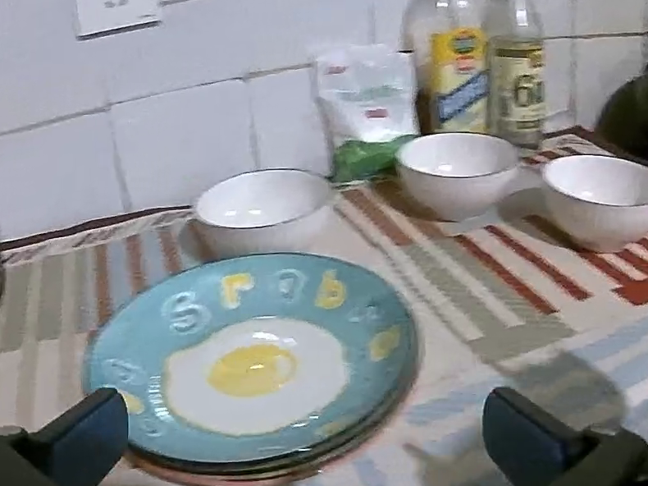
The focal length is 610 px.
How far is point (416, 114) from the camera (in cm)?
68.3
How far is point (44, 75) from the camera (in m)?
0.571
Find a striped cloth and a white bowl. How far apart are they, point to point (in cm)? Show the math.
Striped cloth: at (604, 336), depth: about 40.0 cm
White bowl: at (440, 181), depth: about 53.3 cm
Gap across the image: about 15.6 cm
Depth gap = 53.3 - 40.0 = 13.3 cm
Distance = sqrt(gap across the image^2 + depth gap^2) = sqrt(15.6^2 + 13.3^2) = 20.5 cm
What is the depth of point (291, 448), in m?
0.300
